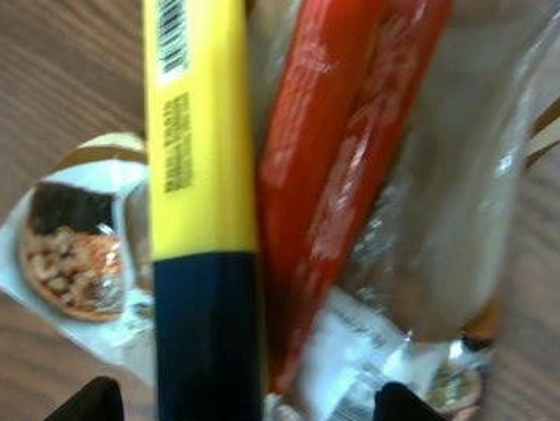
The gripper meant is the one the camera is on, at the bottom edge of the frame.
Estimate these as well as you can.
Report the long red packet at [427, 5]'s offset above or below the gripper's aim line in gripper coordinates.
Up by 6.8 centimeters
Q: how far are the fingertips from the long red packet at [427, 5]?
Roughly 7.7 centimeters
